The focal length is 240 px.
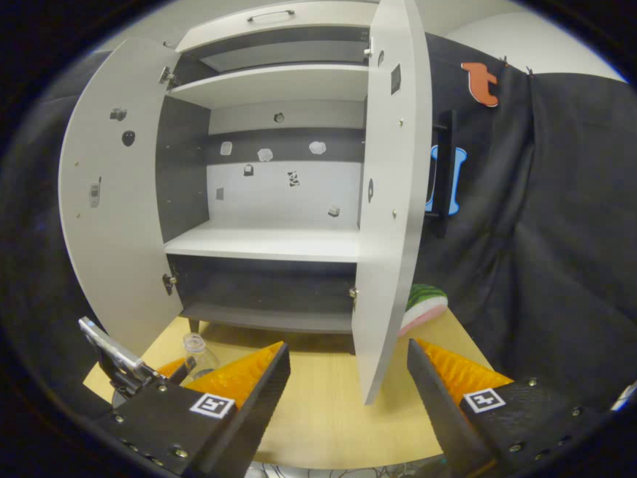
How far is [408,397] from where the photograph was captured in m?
0.430

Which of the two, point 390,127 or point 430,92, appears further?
point 390,127

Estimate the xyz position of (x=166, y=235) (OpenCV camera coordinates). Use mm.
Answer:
(-379, -14, 489)

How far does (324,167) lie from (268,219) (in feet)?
0.810

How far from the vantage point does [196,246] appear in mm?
485

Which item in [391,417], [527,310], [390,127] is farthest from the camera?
[527,310]

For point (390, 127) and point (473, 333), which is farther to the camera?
point (473, 333)

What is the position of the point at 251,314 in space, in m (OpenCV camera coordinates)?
(-0.188, 0.231, 0.592)

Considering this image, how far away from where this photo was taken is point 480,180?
68.4 centimetres

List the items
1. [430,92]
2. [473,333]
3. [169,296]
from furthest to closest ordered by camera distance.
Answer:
[473,333]
[169,296]
[430,92]

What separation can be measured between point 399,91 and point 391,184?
117 millimetres

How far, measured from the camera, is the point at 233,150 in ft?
2.102

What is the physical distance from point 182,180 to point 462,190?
2.973ft

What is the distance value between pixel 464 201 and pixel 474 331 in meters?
0.793

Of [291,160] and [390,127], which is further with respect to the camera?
[291,160]

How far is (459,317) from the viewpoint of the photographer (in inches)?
37.07

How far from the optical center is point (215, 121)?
606mm

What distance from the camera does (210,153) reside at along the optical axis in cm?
64.5

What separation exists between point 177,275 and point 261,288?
0.267 meters

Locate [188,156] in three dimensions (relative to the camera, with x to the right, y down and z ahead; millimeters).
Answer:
(-370, -263, 542)

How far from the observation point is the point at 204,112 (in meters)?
0.561

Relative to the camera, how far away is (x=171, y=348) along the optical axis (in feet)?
1.908

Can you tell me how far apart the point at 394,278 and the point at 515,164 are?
2.833 feet
